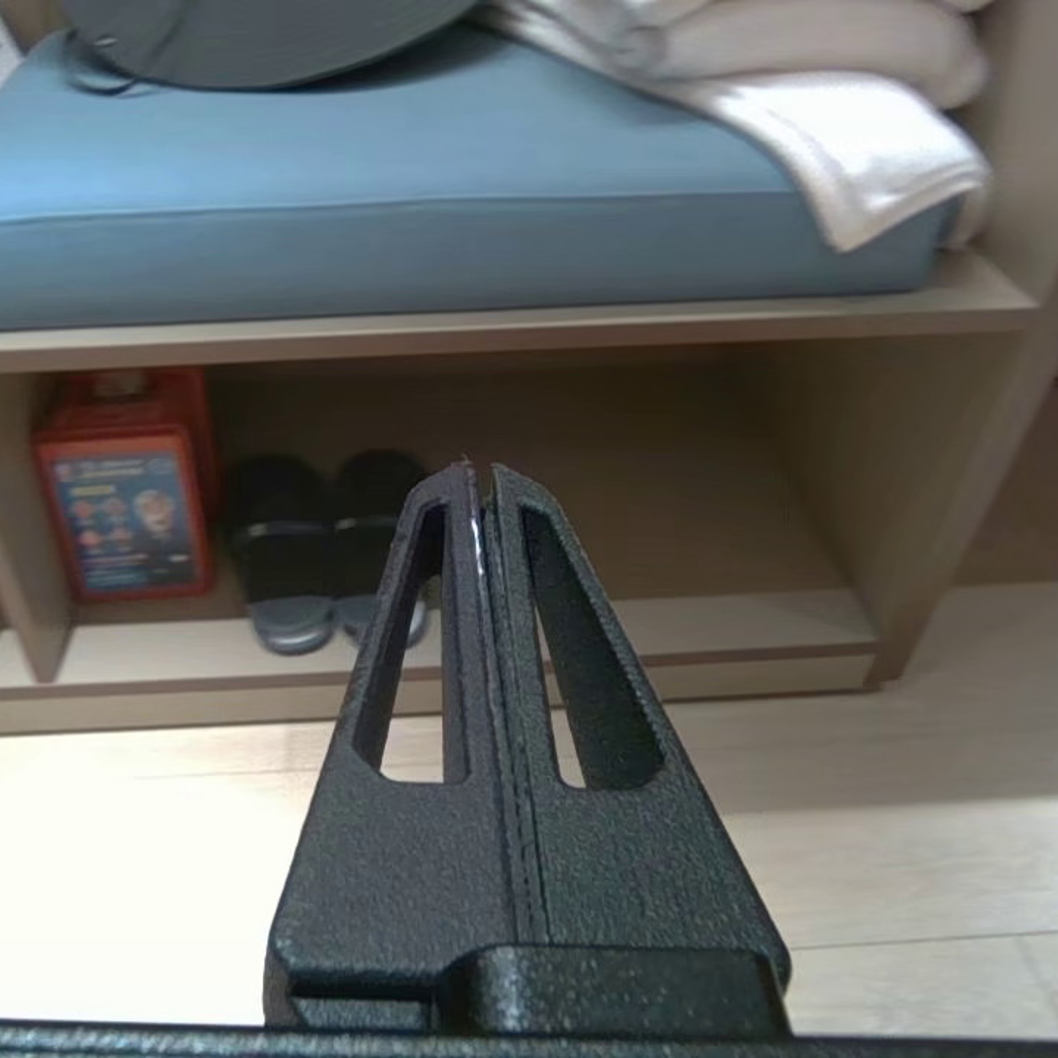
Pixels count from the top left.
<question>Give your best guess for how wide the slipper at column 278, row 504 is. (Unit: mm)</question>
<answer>roughly 103 mm</answer>
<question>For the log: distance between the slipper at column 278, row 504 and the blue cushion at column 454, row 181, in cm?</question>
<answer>roughly 45.6 cm</answer>
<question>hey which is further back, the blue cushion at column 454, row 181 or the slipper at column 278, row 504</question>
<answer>the slipper</answer>
